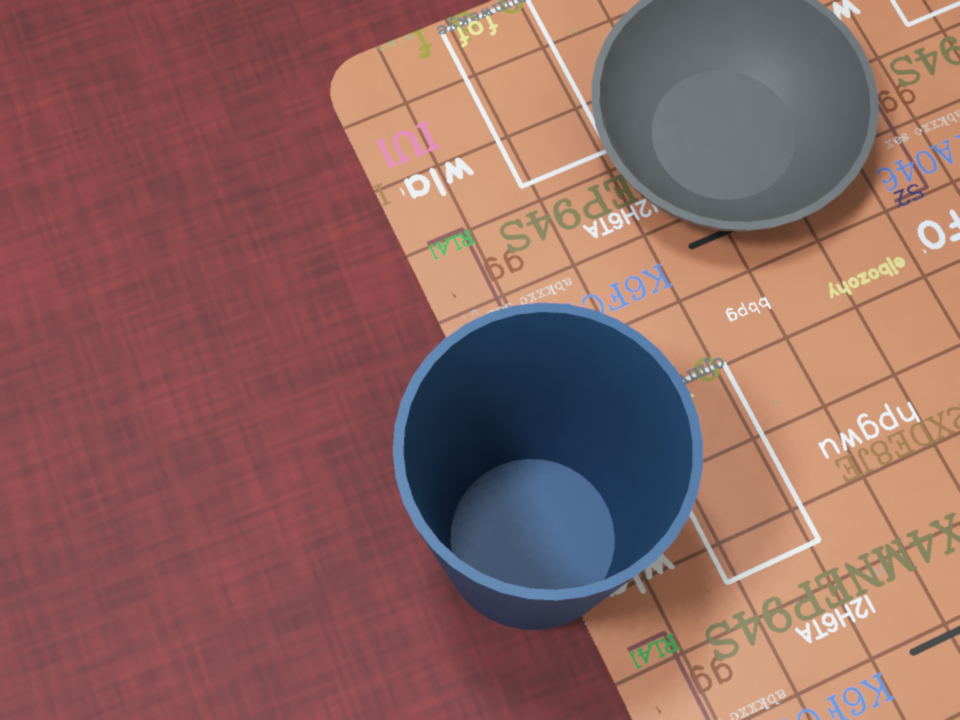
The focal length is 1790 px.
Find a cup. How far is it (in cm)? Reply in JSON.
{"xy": [546, 459], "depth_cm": 62.4}
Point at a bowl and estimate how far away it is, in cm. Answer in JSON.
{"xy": [735, 108], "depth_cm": 67.2}
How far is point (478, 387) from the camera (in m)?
0.561
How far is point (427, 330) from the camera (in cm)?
64.6
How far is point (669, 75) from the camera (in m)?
0.673
